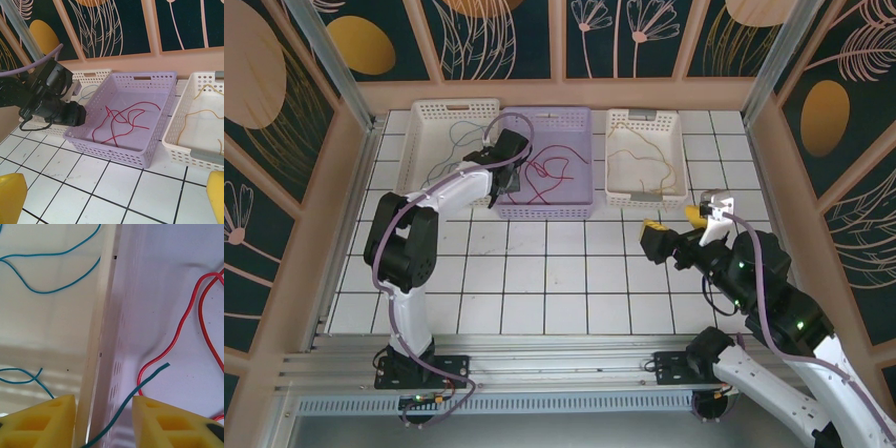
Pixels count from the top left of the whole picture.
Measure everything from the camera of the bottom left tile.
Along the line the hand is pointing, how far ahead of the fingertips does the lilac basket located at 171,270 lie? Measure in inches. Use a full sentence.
Ignoring sideways offset, the lilac basket located at 171,270 is ahead of the fingertips along the gripper's axis by 4.4 in.
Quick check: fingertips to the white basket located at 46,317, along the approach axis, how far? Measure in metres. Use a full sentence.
Only counting the approach direction, the white basket located at 46,317 is forward of the fingertip plane by 0.104 m.
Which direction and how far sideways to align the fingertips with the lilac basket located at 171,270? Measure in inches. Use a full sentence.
The sideways correction needed to align the end effector with the lilac basket located at 171,270 is 2.5 in to the right.
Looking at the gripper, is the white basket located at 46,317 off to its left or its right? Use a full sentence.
With the gripper as reference, the white basket located at 46,317 sits to the left.
